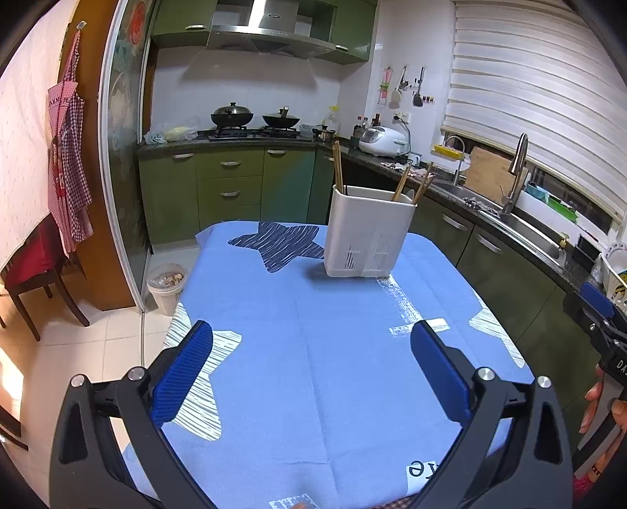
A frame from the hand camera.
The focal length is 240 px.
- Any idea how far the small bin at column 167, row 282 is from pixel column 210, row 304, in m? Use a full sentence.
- The direct distance between the small bin at column 167, row 282 and pixel column 210, row 304 works out to 0.998 m.
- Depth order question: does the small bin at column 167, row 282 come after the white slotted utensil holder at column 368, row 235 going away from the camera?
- Yes.
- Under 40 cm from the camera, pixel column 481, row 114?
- No.
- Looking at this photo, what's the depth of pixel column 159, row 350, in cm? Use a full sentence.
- The estimated depth of pixel column 159, row 350 from the camera is 94.9 cm.
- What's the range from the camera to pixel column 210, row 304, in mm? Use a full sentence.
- Pixel column 210, row 304 lies at roughly 344 mm from the camera.
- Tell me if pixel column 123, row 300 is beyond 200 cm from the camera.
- No.
